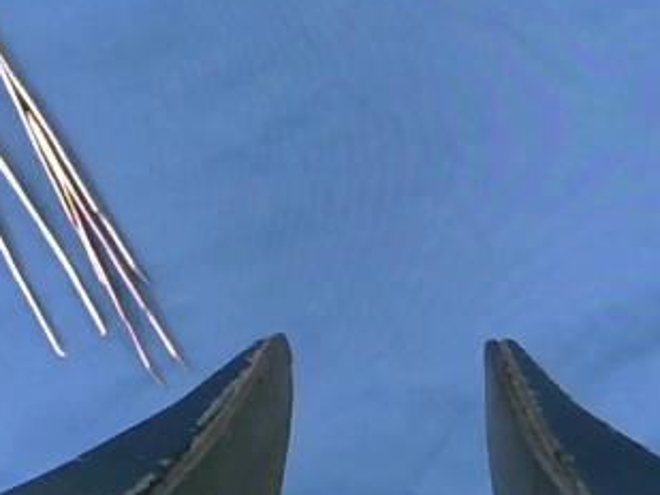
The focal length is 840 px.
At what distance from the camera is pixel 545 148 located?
34.6 cm

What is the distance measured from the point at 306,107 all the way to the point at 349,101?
0.055 ft

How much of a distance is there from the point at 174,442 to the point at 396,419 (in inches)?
10.79

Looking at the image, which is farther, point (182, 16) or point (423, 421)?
point (423, 421)

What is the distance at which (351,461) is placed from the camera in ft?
1.19

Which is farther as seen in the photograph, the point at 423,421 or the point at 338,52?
the point at 423,421

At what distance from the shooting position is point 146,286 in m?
0.33

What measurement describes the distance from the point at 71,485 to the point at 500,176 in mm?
282

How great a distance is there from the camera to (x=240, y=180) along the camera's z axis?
12.82 inches

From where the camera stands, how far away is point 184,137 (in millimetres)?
318

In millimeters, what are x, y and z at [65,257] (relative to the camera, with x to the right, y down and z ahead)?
(-96, 4, 319)

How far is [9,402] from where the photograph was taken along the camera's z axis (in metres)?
0.33

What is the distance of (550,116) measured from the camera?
1.125 ft

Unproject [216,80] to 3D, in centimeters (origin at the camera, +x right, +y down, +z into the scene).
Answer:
(-4.1, -6.2, 31.5)

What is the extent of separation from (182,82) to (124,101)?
2.2 centimetres

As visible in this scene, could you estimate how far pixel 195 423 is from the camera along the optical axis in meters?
0.10

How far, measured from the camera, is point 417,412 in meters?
0.36

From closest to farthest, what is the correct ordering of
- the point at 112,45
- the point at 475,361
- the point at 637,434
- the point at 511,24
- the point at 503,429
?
the point at 503,429 < the point at 112,45 < the point at 511,24 < the point at 475,361 < the point at 637,434

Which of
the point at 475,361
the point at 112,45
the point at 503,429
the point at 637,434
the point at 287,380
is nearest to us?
the point at 503,429

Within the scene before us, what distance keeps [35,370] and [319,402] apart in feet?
0.36

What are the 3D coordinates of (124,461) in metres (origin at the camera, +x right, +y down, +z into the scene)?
(-0.022, 0.023, 0.092)

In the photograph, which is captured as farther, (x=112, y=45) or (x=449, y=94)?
(x=449, y=94)

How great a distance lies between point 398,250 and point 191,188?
86 millimetres
